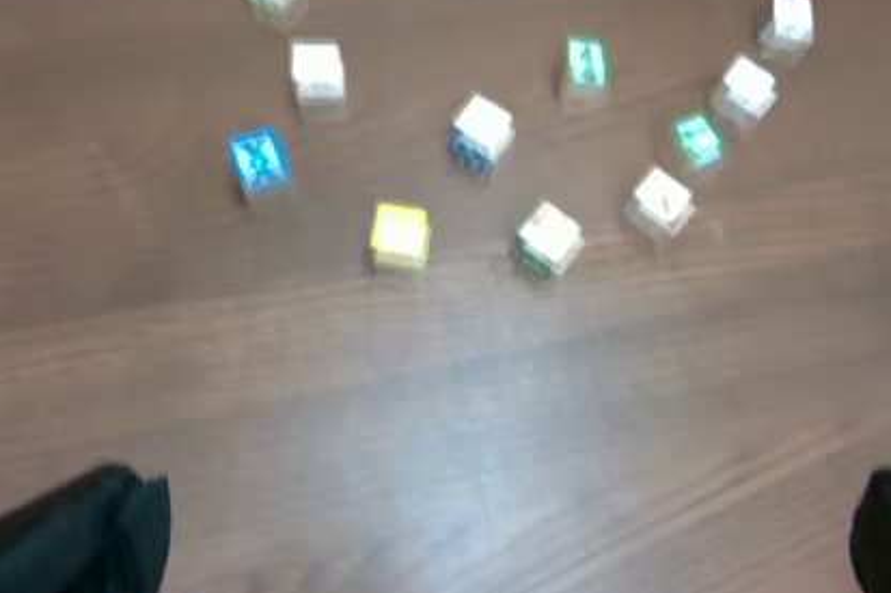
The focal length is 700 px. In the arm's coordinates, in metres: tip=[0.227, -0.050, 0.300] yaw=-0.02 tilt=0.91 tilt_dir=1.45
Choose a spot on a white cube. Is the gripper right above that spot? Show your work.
White cube: pixel (661, 210)
Going straight down, the gripper lands at: (401, 564)
Gap right in the picture ≈ 0.152 m
Gap up in the picture ≈ 0.210 m
Picture right, in the arm's axes = (cos(yaw), sin(yaw)) = (cos(-0.02), sin(-0.02)) = (1.000, -0.020)
Picture up, in the arm's axes = (-sin(yaw), cos(yaw)) = (0.020, 1.000)
Move = gap right · picture right + gap up · picture up = 0.152 · (1.000, -0.020) + 0.210 · (0.020, 1.000) = (0.156, 0.207) m
Goal = tip + move = (0.227, -0.050) + (0.156, 0.207) = (0.383, 0.157) m
Distance to move = √(0.156² + 0.207²) = 0.259 m
Lined up (within 0.02 m)? 0.259 ≥ 0.02, so no
